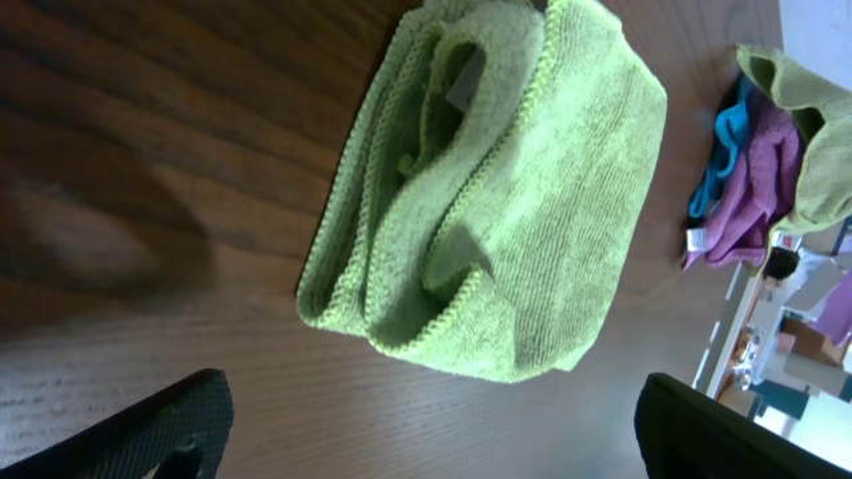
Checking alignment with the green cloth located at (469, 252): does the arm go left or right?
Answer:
Right
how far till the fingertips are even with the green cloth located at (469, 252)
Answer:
6.1 cm
